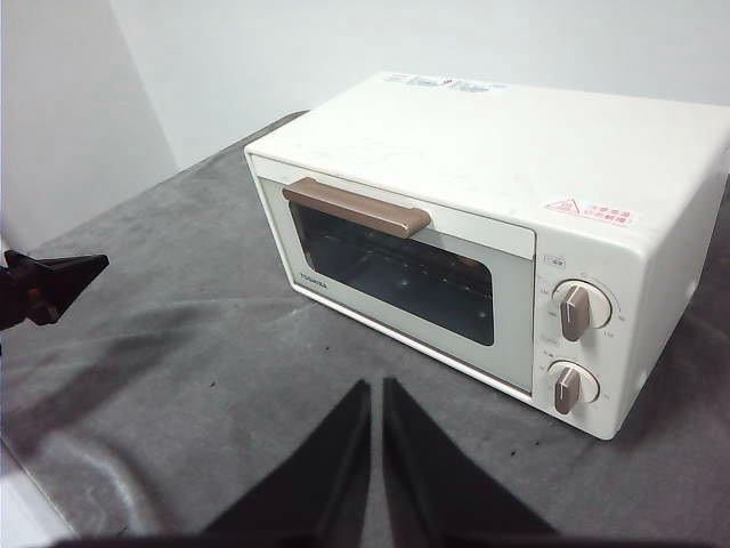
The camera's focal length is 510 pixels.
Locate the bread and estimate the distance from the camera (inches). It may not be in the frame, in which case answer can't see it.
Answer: can't see it
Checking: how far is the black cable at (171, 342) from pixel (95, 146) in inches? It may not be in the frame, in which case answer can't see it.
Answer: can't see it
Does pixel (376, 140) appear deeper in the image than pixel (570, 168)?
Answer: yes
